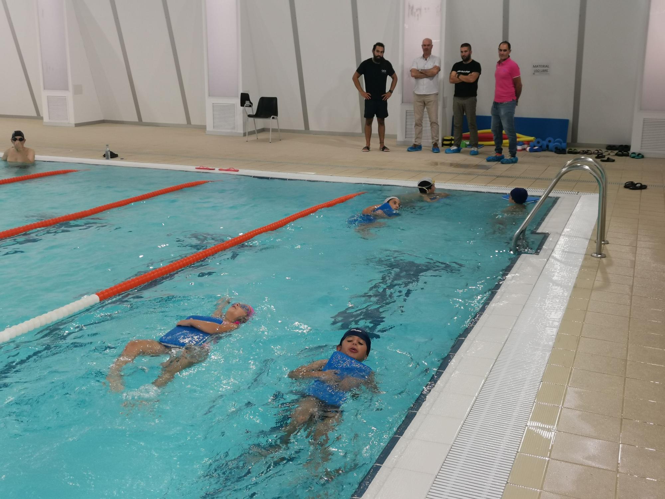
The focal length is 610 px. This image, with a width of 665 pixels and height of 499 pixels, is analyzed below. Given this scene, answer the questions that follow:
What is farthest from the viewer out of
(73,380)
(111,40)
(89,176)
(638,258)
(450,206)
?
(111,40)

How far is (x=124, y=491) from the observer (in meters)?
2.41

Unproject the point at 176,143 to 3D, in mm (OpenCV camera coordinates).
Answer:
(-2913, -1982, 11414)

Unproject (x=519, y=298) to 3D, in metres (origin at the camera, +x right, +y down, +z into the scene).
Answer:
(1.18, 0.31, 3.87)

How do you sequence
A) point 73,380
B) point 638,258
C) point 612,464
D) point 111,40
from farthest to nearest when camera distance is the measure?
point 111,40 → point 638,258 → point 73,380 → point 612,464

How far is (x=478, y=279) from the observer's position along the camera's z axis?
4652 mm

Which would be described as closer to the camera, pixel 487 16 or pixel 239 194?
pixel 239 194

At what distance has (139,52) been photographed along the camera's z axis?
13.5m

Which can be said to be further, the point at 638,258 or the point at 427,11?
the point at 427,11

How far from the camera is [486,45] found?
10.6 metres

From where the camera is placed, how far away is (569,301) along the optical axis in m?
3.76

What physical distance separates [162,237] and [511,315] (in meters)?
3.52

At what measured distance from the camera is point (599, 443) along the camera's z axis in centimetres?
229

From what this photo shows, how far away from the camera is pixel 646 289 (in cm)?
394

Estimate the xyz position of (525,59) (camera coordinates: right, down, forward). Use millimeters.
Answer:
(3263, -3224, 10359)

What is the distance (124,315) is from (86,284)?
2.67ft

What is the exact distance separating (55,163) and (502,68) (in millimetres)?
6741

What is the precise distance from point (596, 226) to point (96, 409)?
14.7 ft

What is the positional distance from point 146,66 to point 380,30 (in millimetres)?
5577

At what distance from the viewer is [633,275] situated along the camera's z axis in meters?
4.23

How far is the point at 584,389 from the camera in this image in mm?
2703

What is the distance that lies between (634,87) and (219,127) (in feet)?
25.1

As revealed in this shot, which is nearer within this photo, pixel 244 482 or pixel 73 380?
pixel 244 482
